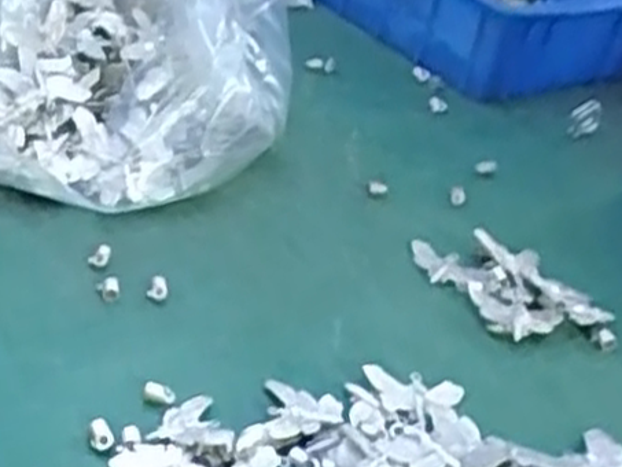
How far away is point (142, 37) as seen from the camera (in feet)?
1.809

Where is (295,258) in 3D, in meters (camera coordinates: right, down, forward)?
(-0.008, 0.013, 0.508)

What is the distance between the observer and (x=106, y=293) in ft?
1.443

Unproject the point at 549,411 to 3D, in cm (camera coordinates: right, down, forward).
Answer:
(10.2, 7.7, 45.2)

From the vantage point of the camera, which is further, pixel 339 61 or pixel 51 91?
pixel 339 61

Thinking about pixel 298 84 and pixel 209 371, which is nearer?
pixel 209 371

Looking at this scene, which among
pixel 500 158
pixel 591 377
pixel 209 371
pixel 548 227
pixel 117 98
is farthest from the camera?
pixel 500 158

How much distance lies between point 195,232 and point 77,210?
62mm

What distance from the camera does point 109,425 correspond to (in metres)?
0.371

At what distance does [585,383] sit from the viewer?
0.471 m

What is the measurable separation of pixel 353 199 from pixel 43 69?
0.189m

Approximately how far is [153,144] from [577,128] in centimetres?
30.9

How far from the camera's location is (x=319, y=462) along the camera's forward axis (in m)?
0.380

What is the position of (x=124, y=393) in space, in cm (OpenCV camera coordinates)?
(-7.5, 6.5, 39.2)

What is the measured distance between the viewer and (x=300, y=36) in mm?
732

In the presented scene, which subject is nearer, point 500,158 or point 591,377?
point 591,377

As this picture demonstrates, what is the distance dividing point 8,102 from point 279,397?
220 mm

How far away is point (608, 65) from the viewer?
0.769m

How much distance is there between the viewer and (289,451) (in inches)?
14.97

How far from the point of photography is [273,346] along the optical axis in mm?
439

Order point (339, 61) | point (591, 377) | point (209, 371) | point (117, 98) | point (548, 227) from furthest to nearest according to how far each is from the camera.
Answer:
point (339, 61)
point (548, 227)
point (117, 98)
point (591, 377)
point (209, 371)

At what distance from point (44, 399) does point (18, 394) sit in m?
0.010

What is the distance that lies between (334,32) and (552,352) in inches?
14.86
